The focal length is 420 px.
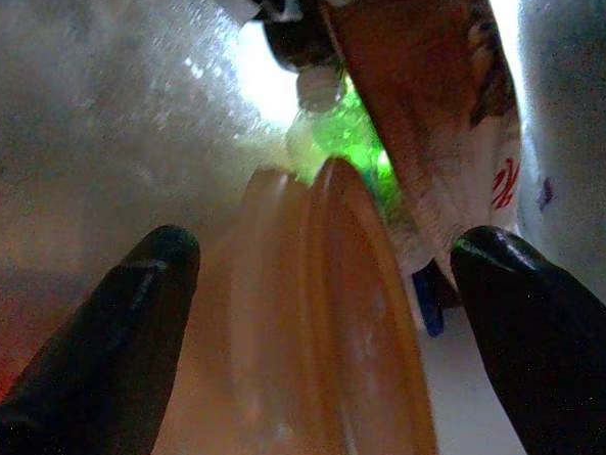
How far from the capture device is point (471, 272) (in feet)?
0.300

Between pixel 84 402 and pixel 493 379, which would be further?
pixel 493 379

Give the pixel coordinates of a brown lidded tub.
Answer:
[317, 318]

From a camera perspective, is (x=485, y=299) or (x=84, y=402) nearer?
(x=84, y=402)

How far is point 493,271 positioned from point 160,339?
0.215ft

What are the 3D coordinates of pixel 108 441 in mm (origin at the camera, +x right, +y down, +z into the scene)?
(-29, 32, 62)

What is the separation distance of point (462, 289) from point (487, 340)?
0.014 m

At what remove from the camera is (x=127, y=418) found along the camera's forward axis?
0.066 meters

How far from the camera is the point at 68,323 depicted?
0.064 meters

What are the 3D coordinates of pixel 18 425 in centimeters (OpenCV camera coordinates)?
(-3.6, 2.5, 5.2)

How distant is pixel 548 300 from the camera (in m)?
0.069

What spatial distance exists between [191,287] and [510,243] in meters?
0.069

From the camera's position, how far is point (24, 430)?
0.171 feet

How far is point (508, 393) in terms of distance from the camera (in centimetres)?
7.7

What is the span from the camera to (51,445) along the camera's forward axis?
0.173 feet

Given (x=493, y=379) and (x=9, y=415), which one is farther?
(x=493, y=379)

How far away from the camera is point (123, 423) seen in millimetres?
65
